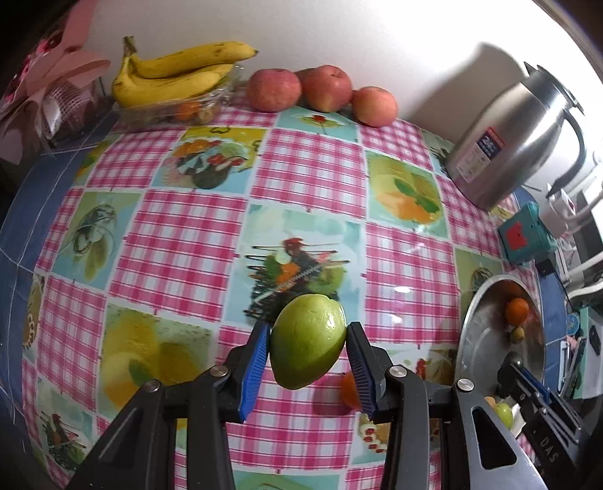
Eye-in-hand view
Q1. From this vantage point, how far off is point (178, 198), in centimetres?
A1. 22.0 centimetres or so.

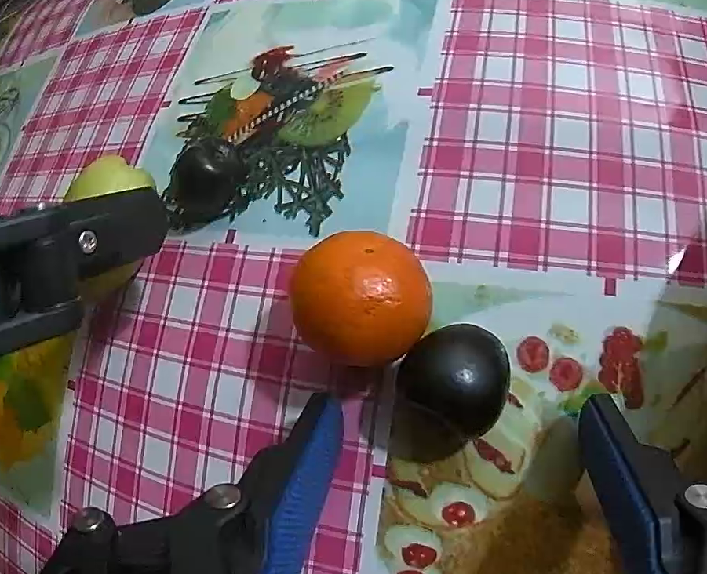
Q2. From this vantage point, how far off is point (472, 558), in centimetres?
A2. 11.4 centimetres or so.

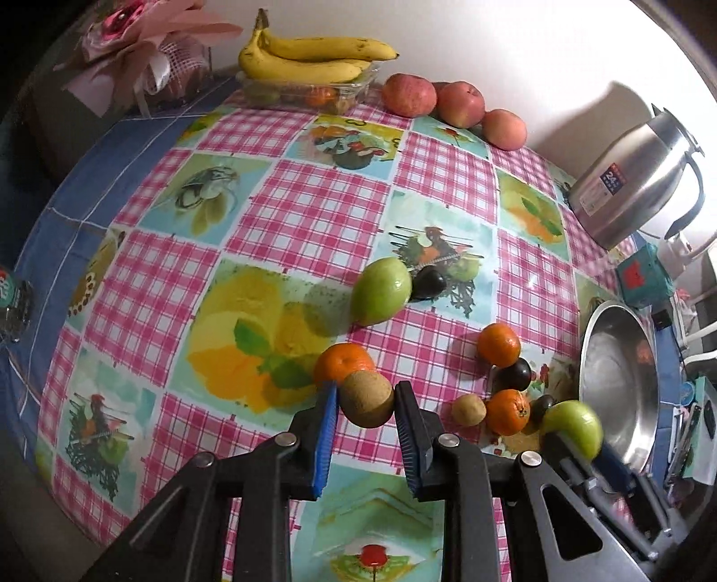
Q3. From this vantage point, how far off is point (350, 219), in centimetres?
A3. 24.0 centimetres or so.

